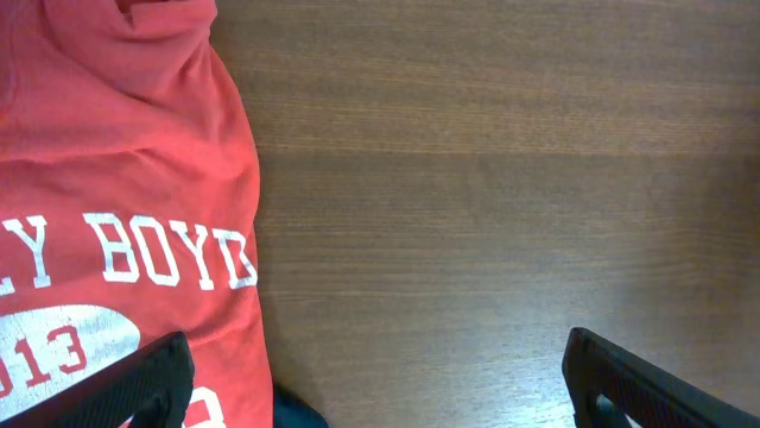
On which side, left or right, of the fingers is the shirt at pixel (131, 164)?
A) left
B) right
A
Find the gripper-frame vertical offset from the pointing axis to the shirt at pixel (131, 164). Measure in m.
Up by 0.003 meters
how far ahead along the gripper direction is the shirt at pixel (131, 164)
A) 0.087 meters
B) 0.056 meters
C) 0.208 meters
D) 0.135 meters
D
